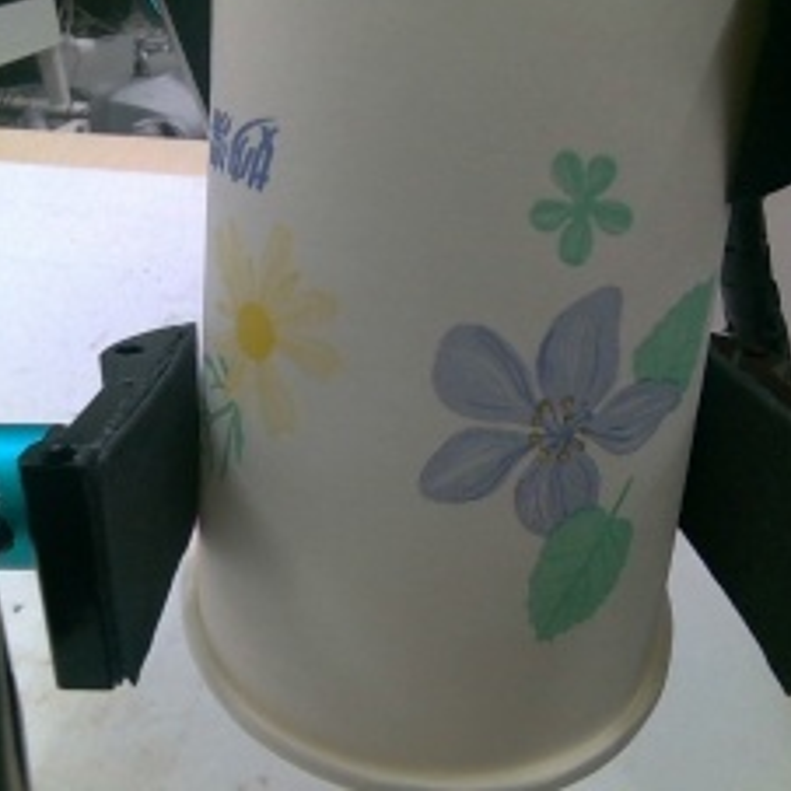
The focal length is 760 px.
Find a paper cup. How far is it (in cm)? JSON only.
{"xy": [470, 215], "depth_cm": 6.2}
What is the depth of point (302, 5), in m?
0.06
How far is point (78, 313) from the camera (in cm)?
32.8
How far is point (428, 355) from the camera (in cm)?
6.7
